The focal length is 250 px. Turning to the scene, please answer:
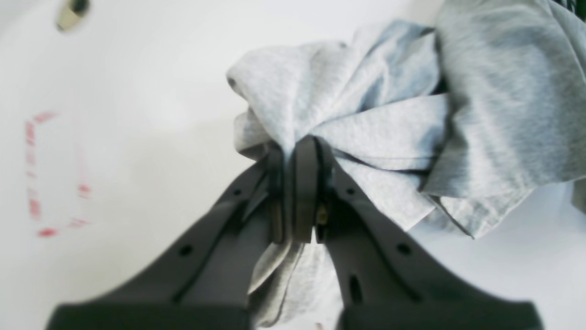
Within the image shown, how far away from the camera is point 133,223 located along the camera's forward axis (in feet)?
0.911

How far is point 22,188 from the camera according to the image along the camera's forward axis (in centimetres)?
32.6

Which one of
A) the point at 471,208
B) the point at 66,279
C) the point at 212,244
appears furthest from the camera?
the point at 66,279

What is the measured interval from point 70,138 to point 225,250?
0.391 meters

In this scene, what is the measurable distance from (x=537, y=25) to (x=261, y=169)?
24.5 cm

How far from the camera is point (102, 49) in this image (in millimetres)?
354

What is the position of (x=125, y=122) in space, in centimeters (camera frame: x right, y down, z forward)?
(-21.9, -5.8, 31.5)

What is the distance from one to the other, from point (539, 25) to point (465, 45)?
0.050m

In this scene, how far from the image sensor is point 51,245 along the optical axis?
293 millimetres

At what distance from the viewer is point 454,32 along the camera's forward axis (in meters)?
0.215

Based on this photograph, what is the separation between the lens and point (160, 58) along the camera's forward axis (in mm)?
326

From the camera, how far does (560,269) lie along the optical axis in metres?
0.192

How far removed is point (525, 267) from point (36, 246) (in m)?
0.512

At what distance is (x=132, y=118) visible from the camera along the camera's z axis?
313 millimetres

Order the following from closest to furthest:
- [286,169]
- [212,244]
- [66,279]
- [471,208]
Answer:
[212,244] < [286,169] < [471,208] < [66,279]

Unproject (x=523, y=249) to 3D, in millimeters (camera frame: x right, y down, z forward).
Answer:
(184, 66, 200)

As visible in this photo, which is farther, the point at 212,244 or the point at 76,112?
the point at 76,112

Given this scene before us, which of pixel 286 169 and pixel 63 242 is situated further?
pixel 63 242

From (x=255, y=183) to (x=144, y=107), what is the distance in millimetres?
297

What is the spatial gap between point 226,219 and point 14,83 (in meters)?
0.548

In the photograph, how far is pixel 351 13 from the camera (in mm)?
282

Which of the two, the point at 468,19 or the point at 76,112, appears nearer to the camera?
the point at 468,19

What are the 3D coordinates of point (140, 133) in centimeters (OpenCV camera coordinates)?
(-19.5, -4.2, 30.6)
